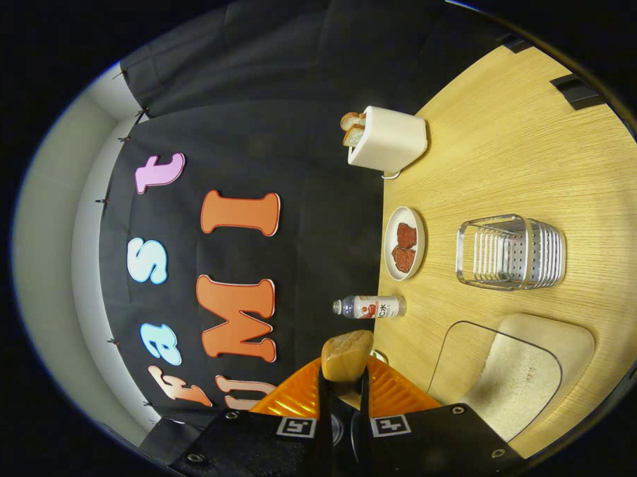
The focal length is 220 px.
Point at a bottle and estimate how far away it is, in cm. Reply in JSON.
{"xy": [370, 306], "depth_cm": 54.8}
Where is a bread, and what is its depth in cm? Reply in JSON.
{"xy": [348, 355], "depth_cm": 10.5}
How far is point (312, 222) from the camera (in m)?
0.78
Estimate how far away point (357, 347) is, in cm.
10.9
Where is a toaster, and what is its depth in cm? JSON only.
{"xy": [388, 140], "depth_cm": 42.1}
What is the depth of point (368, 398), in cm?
8.4
